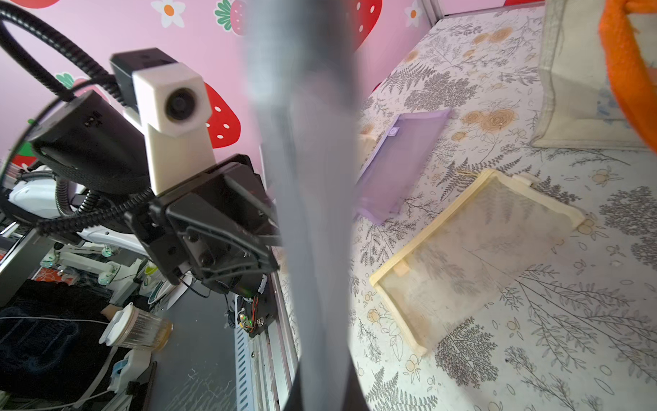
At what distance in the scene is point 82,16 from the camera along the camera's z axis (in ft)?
1.505

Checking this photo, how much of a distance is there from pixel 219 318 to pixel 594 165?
2.278 feet

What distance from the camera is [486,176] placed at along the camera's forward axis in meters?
0.336

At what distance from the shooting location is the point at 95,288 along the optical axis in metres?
1.148

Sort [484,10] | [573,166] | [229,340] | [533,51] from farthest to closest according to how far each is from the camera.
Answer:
[484,10], [229,340], [533,51], [573,166]

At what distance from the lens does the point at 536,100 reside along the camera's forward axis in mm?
359

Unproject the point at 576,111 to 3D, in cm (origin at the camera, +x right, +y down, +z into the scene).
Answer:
(28.4, -10.1, 28.1)

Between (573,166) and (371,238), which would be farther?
(371,238)

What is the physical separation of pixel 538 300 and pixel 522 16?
1.658 feet

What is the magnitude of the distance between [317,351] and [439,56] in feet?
2.191

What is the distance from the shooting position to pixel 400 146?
467 millimetres

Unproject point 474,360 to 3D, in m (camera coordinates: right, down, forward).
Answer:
(0.149, 0.148, 0.253)

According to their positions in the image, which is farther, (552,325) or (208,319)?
(208,319)

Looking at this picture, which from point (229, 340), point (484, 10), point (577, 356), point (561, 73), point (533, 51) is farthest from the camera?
point (484, 10)

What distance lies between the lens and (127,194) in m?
0.192

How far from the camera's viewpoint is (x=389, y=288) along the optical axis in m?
0.349

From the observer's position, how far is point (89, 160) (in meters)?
0.174

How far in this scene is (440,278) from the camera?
313 millimetres

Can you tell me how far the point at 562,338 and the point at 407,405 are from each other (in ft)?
0.528

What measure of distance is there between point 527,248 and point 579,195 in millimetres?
77

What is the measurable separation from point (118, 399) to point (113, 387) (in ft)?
0.115

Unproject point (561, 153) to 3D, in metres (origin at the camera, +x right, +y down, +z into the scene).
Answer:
(0.287, -0.059, 0.302)

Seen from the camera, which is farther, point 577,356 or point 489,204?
point 489,204
